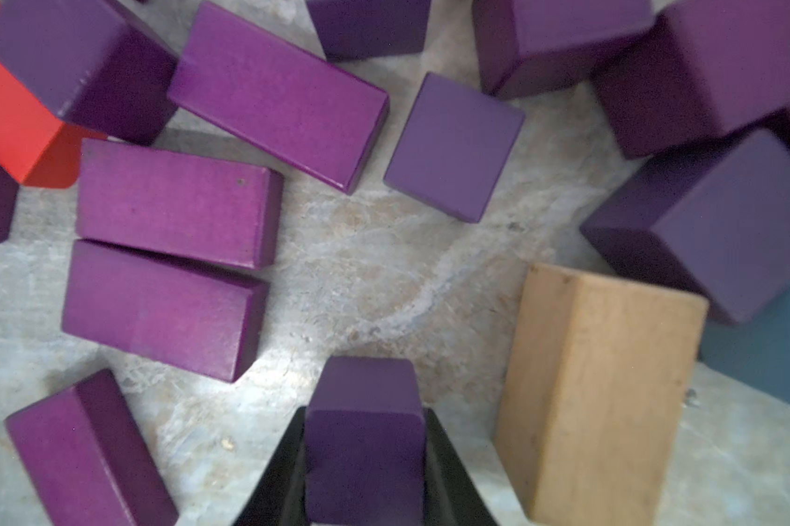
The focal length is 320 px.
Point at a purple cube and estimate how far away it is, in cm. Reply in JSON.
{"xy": [462, 129], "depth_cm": 8.8}
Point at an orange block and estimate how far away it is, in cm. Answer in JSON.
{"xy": [31, 141], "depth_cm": 9.7}
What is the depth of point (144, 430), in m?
0.115
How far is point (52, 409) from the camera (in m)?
0.103
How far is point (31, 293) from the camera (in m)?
0.115
